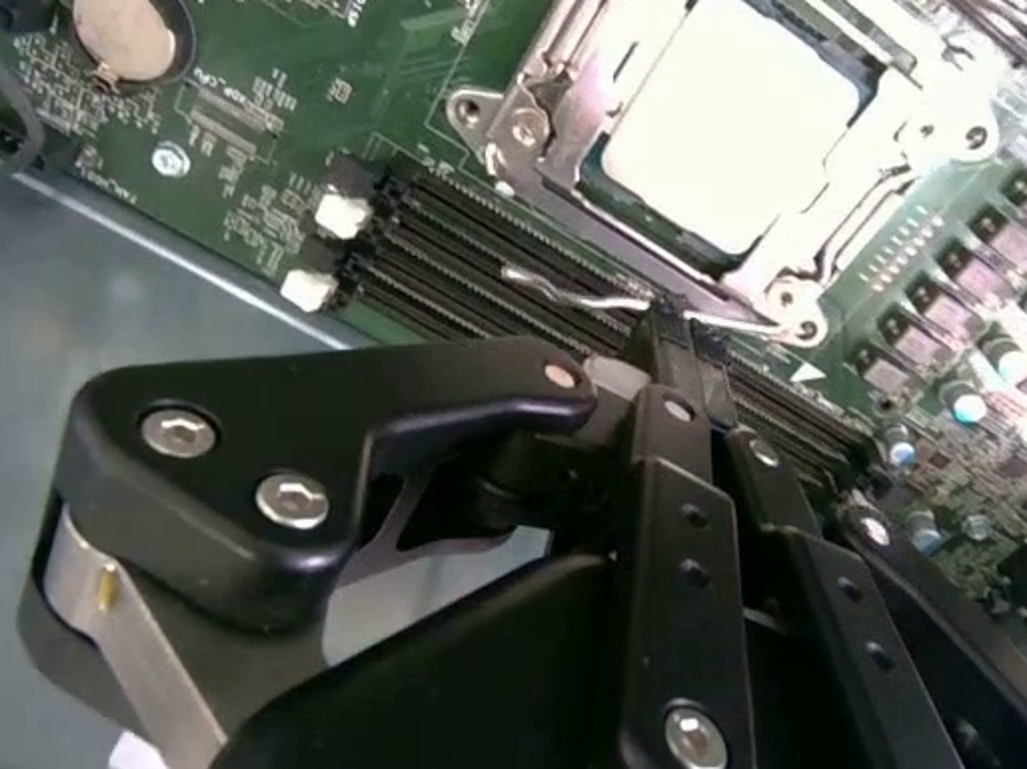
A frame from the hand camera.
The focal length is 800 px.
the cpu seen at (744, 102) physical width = 41 mm.
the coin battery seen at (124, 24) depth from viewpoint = 158 mm.
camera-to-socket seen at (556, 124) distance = 165 mm.
